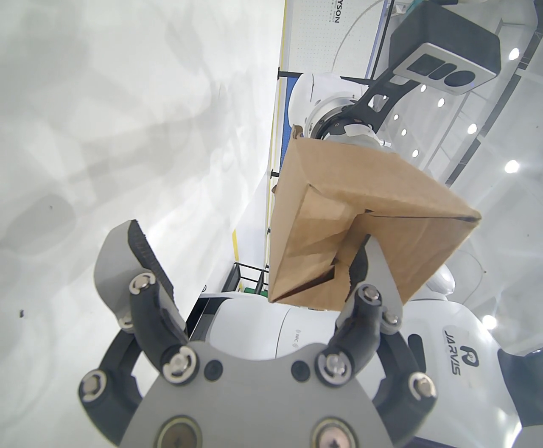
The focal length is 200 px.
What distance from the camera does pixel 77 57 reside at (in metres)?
0.10

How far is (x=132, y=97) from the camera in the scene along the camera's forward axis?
14.4 centimetres

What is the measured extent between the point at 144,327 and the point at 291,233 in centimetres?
6.8

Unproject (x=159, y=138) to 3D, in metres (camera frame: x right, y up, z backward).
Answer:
(-0.091, 0.082, -0.182)

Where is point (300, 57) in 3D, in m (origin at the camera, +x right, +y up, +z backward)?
(0.492, 2.009, -2.316)

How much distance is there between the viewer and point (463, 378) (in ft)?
0.91

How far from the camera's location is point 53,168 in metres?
0.11

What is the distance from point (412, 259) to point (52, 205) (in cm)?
20.2

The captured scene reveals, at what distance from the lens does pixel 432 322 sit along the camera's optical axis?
14.01 inches

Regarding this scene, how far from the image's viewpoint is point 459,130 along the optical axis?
3.62 metres

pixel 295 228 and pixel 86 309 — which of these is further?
pixel 86 309

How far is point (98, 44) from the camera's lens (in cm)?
10.9

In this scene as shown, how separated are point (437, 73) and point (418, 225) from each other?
0.389ft

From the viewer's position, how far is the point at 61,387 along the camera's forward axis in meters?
0.13

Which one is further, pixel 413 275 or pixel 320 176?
pixel 413 275

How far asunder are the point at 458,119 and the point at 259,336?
18.325 feet

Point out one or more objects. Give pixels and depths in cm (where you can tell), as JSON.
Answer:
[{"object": "carton", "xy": [373, 212]}, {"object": "screws", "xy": [140, 285], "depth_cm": 7.7}, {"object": "base plate", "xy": [264, 406], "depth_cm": 4.8}]

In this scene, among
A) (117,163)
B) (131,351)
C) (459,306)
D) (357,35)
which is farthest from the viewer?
(357,35)
